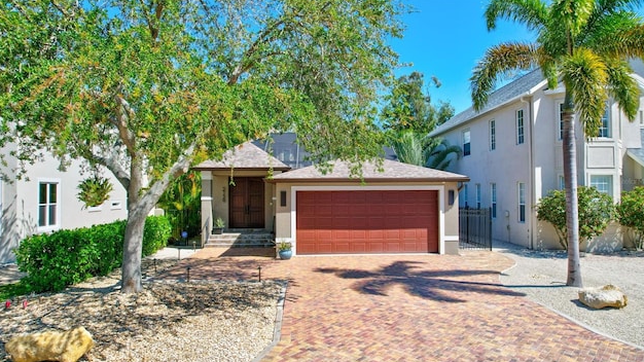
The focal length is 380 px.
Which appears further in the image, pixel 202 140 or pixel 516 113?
pixel 516 113

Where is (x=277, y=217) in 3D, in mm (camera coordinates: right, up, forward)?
(-1636, -1335, 13856)

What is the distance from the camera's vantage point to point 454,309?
7754mm

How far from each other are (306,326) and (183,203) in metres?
12.5

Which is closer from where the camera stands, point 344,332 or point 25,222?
point 344,332

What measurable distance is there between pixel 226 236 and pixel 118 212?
612 cm

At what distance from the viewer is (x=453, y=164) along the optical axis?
23602 mm

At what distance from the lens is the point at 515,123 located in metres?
16.7

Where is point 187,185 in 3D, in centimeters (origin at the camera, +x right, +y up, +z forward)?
(-645, -22, 1821)

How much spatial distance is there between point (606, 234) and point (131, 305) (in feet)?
54.6

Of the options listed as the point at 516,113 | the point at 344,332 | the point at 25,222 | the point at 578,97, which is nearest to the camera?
the point at 344,332

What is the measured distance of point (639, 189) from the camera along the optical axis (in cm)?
1451

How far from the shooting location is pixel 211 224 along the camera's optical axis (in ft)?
54.6

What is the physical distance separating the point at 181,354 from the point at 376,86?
6683mm

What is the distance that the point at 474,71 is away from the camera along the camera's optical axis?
1099 cm

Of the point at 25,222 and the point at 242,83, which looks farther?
the point at 25,222

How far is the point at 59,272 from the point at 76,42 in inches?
228

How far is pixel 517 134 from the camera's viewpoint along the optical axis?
16.6 m

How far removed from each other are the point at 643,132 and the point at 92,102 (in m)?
22.2

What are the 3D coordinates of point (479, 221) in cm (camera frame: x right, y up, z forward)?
(710, -183, 1701)

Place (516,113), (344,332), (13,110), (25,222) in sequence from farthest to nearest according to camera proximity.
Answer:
(516,113) > (25,222) > (344,332) > (13,110)

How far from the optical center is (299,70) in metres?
8.88

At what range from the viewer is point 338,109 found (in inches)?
365
